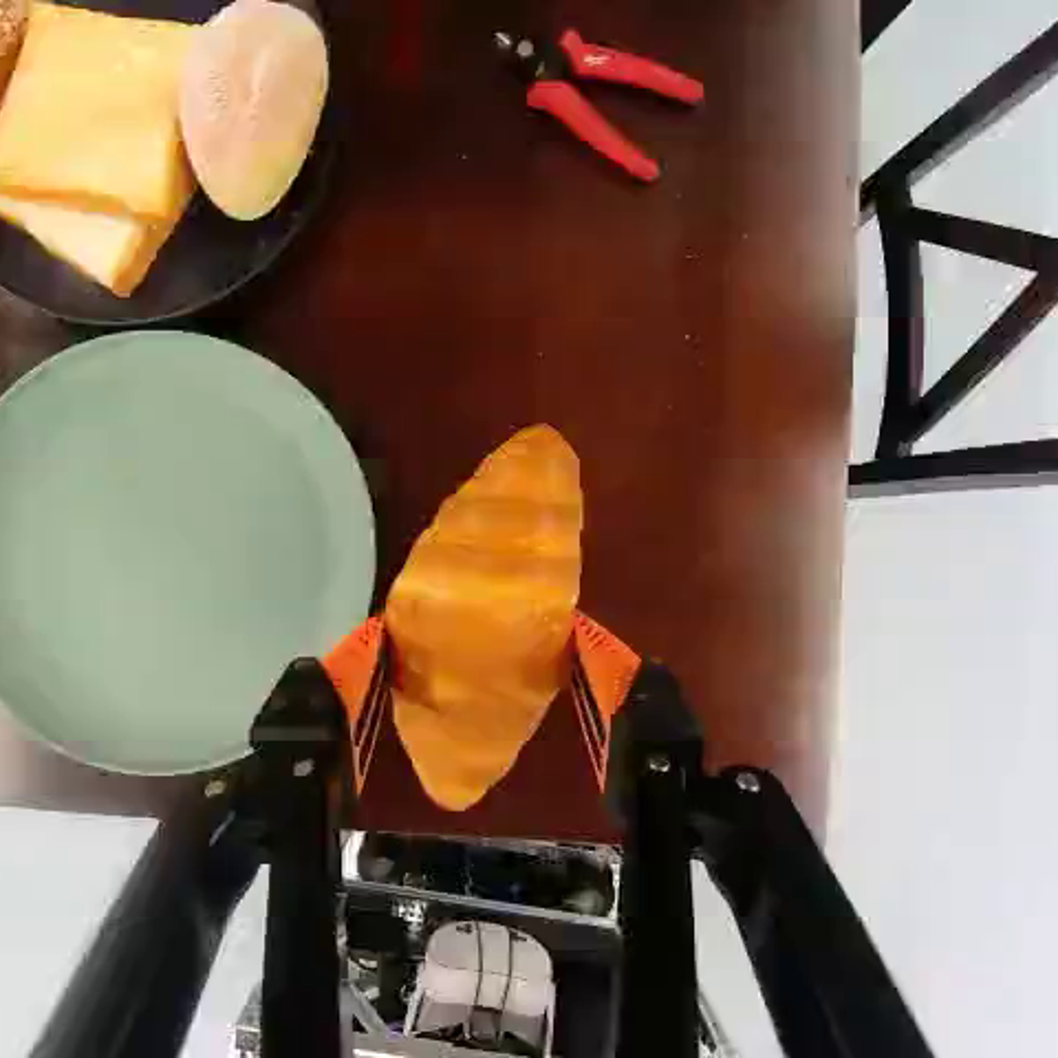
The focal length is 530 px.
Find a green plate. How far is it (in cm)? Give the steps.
Location: (159, 538)
Edge pixels: (7, 705), (294, 381)
Span in the image = √((294 − 7)² + (705 − 381)²) = 433 px
Actual span ≈ 25.4 cm
Depth = focal length × actual span / span in the image = 530 × 25.4 / 433 = 31.1 cm
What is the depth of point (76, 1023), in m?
0.077
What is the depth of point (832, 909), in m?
0.092
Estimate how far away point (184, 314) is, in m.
0.299
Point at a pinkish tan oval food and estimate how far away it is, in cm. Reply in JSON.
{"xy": [258, 60], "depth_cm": 25.3}
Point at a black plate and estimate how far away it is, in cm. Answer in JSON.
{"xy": [214, 254], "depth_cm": 31.0}
